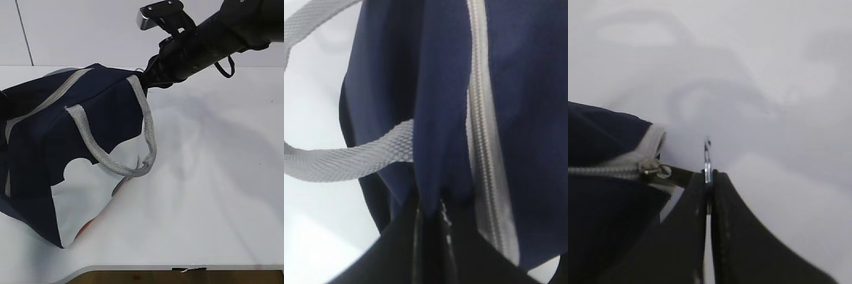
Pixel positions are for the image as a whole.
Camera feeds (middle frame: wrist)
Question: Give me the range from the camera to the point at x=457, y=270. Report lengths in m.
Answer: Approximately 0.066 metres.

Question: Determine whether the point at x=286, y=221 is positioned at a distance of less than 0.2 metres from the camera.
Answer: no

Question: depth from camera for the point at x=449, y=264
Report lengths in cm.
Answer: It's about 7.1 centimetres away.

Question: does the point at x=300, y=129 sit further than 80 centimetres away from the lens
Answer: no

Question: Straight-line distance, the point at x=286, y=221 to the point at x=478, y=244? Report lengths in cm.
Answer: ~30.0 centimetres

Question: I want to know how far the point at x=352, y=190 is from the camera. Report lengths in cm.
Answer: Its depth is about 32.8 centimetres.

